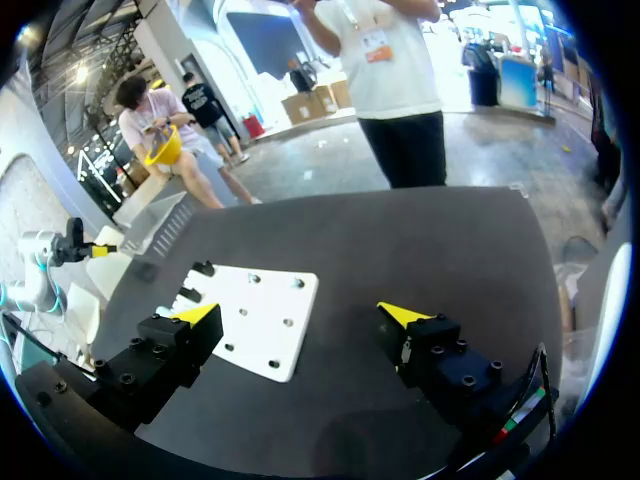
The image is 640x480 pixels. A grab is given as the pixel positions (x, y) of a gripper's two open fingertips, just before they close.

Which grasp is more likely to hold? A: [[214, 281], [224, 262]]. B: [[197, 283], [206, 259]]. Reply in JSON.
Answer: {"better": "B", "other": "misses"}

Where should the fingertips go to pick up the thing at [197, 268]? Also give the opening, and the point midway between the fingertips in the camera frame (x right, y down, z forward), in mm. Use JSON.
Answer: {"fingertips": [[202, 280], [212, 260]], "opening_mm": 48, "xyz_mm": [-204, 75, 394]}

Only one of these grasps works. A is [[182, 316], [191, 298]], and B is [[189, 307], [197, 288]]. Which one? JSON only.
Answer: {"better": "B", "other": "finger_hits_object"}

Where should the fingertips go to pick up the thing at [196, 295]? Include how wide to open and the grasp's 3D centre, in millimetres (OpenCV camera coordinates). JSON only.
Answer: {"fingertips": [[188, 306], [197, 287]], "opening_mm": 42, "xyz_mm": [-222, 124, 357]}

